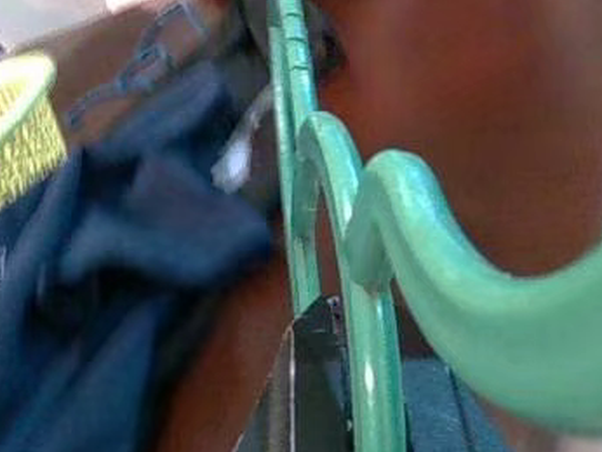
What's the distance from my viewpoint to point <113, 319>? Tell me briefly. 0.299 m, roughly.
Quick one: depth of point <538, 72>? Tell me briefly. 0.343 m, roughly.
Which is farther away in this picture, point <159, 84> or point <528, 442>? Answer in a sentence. Point <159, 84> sits farther back.
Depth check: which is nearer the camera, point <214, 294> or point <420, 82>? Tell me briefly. Should be point <214, 294>.
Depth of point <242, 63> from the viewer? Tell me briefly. Looks like 0.541 m.
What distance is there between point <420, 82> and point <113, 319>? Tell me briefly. Estimated: 0.212 m.
